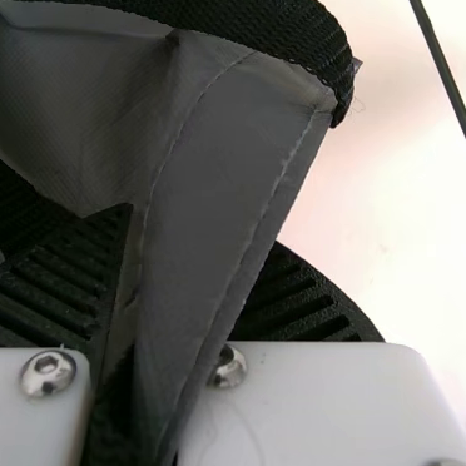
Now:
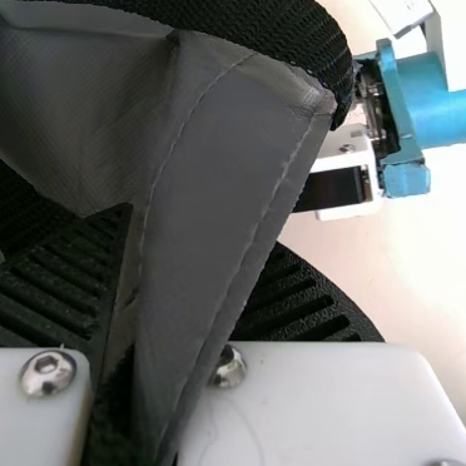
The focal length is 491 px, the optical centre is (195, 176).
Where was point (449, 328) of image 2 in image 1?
[448, 329]
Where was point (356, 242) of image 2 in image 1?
[355, 242]
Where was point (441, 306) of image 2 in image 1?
[441, 306]
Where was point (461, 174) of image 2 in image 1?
[461, 174]
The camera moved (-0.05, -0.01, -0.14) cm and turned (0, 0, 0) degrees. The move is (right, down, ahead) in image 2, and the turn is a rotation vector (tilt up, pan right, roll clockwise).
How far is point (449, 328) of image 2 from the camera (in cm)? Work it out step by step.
Match in image 1: (448, 329)
Lens distortion: small
Without the rotation = (448, 329) rotated by (0, 0, 0) degrees = (448, 329)
Disparity in x = 448 − 449 = -1 px, too small to triangulate
Depth ≈ 40.9 cm
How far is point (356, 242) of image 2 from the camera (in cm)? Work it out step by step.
Match in image 1: (355, 242)
Lens distortion: small
Without the rotation = (355, 242) rotated by (0, 0, 0) degrees = (355, 242)
Disparity in x = 355 − 356 = -1 px, too small to triangulate
Depth ≈ 39.3 cm
